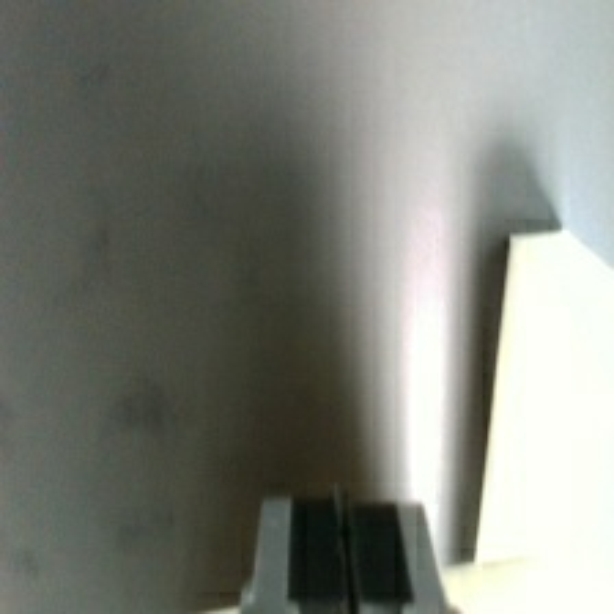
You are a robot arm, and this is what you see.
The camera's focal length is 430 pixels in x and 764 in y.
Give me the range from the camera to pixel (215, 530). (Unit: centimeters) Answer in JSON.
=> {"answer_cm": 15.8}
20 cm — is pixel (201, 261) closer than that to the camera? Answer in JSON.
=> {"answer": true}
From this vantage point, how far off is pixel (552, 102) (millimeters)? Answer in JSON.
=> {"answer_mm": 139}
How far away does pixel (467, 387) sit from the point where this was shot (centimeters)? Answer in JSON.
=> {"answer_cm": 16.0}
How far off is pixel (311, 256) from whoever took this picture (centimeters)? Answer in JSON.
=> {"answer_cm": 13.9}
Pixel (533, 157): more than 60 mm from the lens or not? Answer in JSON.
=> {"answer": true}
